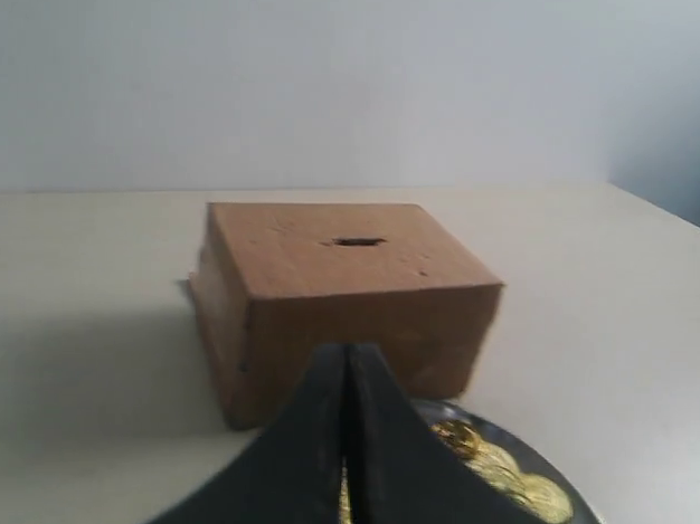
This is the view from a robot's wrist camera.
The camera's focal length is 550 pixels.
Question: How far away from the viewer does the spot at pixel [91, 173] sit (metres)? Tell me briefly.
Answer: The estimated depth of the spot at pixel [91, 173] from the camera is 0.626 m.

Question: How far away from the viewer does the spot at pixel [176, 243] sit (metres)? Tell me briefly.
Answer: The estimated depth of the spot at pixel [176, 243] from the camera is 0.571 m.

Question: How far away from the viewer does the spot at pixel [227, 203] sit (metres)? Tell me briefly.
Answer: The estimated depth of the spot at pixel [227, 203] from the camera is 0.430 m.

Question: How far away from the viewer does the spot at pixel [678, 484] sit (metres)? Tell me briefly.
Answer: The estimated depth of the spot at pixel [678, 484] from the camera is 0.410 m.

